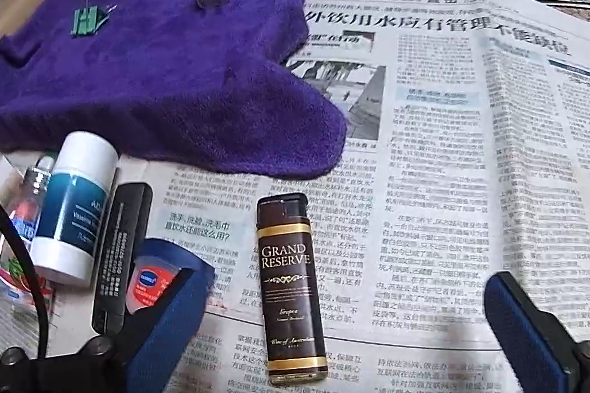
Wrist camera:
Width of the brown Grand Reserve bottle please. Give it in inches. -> about 0.9 inches
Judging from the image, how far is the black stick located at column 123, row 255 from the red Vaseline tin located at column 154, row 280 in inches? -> about 1.2 inches
